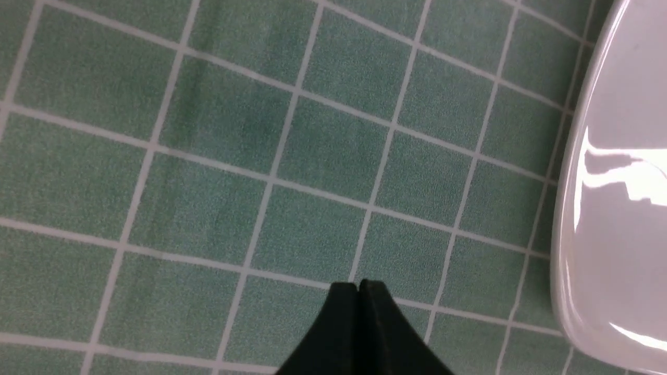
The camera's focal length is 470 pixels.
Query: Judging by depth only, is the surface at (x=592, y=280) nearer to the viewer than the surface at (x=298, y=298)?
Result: no
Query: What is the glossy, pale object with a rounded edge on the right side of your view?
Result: It looks like a plate or shallow dish, only partly in view.
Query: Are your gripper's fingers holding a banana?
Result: No, there is no banana in your gripper.
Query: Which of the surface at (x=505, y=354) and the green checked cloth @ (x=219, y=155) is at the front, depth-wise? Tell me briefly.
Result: The green checked cloth @ (x=219, y=155).
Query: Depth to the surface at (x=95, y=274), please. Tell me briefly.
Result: Its depth is about 169 mm.
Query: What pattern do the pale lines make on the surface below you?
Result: A grid of squares
